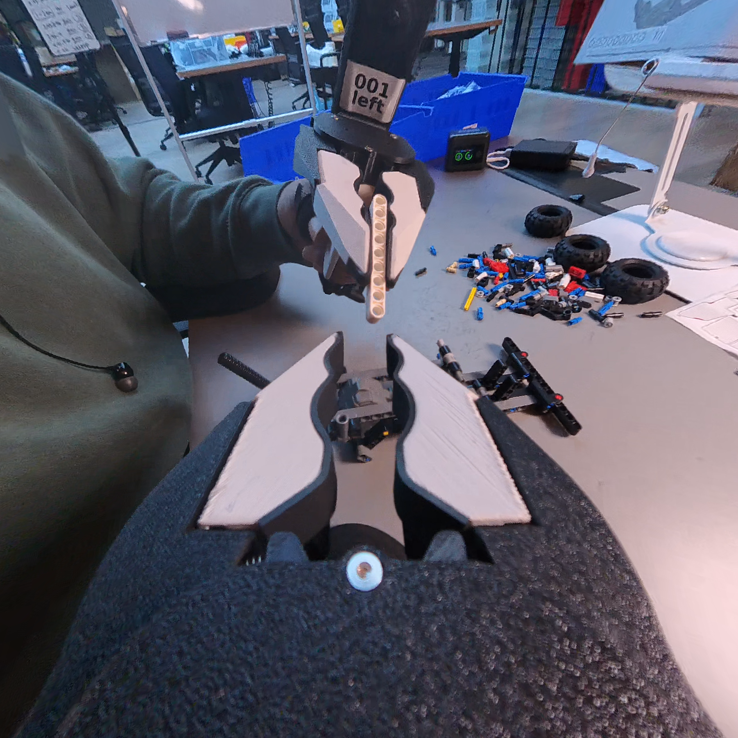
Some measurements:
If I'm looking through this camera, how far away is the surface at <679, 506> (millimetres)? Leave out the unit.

199

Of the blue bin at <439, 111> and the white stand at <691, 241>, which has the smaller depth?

white stand

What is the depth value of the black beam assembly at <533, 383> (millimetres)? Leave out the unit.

253

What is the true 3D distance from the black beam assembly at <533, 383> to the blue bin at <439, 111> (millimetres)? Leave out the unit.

622

